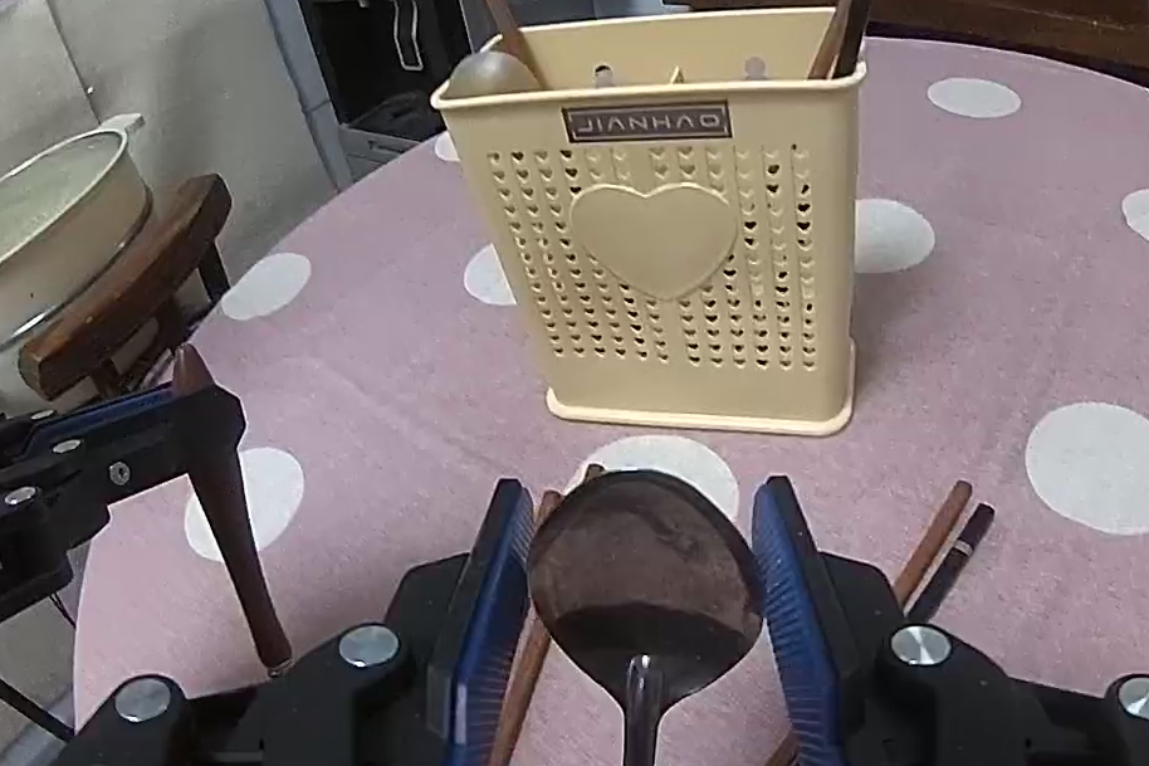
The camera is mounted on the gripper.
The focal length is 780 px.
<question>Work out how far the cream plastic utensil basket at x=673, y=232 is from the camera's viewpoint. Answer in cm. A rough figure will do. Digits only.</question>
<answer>26</answer>
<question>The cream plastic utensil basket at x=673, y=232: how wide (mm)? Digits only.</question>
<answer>132</answer>
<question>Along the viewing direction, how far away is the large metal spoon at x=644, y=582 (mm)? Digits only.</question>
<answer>104</answer>
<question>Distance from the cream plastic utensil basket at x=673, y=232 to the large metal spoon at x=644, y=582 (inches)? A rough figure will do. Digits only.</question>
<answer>7</answer>
